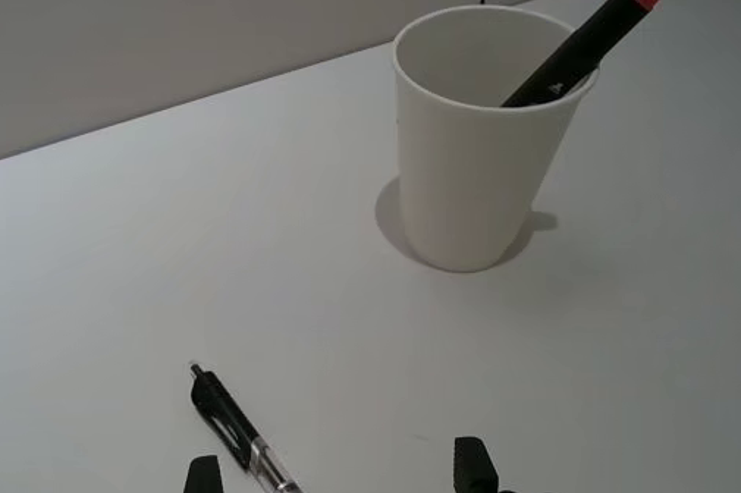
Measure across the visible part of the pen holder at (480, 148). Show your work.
Physical span ≈ 12.4 cm
Edge pixels: (491, 7), (503, 253)
Apparent span = √((503 - 491)² + (253 - 7)²) = 246 px
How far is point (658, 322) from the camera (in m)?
0.30
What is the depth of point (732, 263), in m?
0.33
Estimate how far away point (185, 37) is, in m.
0.40
